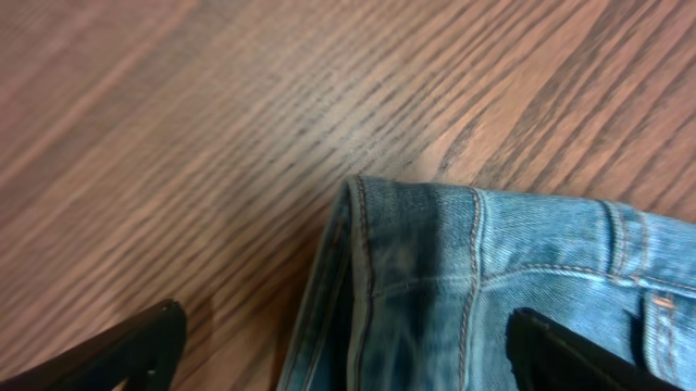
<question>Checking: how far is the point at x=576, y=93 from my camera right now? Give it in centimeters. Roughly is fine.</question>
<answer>The depth is 12 cm.</answer>
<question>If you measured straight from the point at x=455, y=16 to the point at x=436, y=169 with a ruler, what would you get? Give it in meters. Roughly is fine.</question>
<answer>That's roughly 0.05 m.</answer>
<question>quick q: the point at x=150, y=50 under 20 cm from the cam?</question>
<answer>Yes.</answer>
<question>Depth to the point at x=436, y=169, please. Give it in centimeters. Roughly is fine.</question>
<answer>Around 12 cm.</answer>
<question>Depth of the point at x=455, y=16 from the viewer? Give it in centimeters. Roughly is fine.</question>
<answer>Roughly 12 cm from the viewpoint.</answer>
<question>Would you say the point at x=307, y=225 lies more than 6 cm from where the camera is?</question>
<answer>Yes.</answer>
